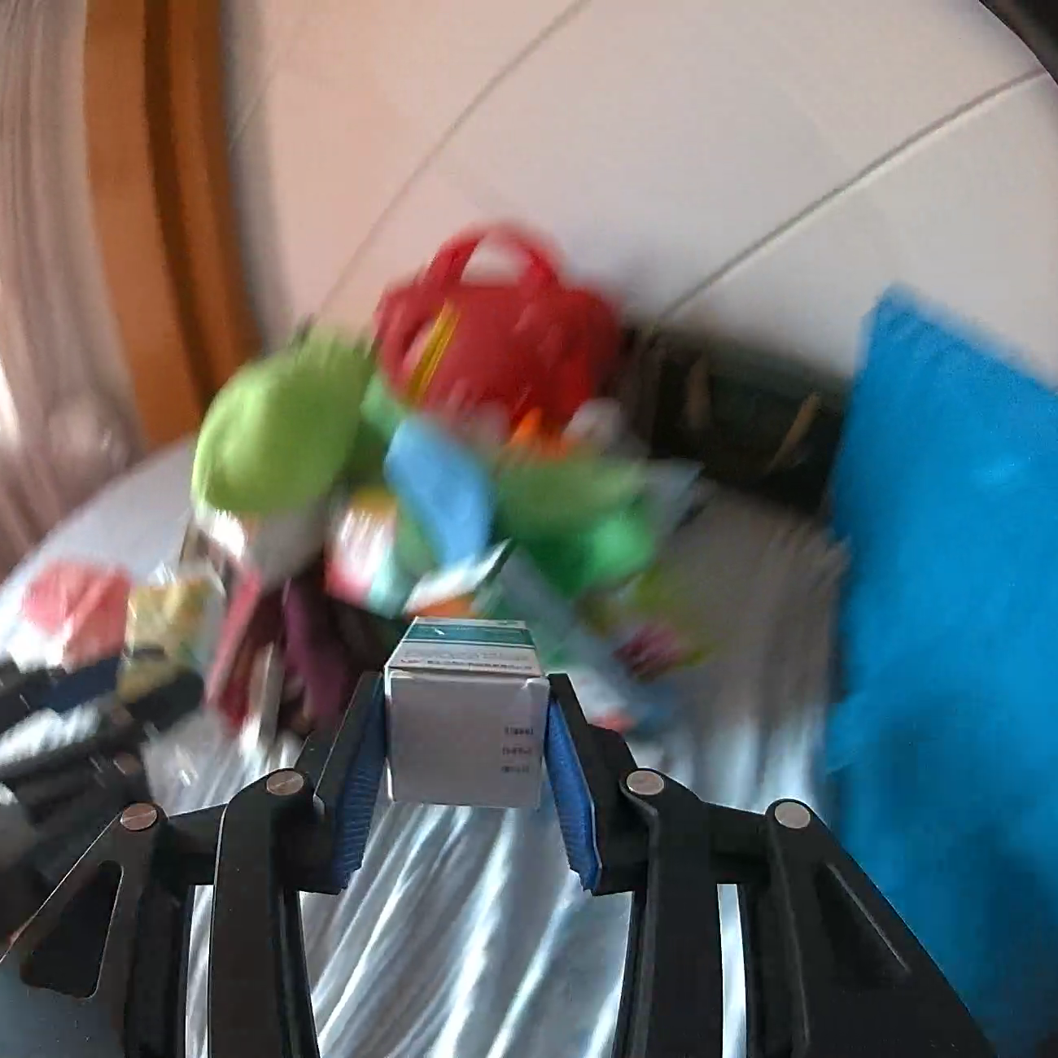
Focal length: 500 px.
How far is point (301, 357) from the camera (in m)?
0.29
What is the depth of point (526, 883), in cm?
23.1
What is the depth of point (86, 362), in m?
1.20
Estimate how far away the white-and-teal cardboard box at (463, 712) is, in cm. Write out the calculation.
Actual span ≈ 3.3 cm
Edge pixels: (387, 708), (546, 717)
Apparent span = √((546 − 387)² + (717 − 708)²) = 159 px
Distance = focal length × actual span ÷ apparent span = 500 × 3.3 ÷ 159 = 10.4 cm
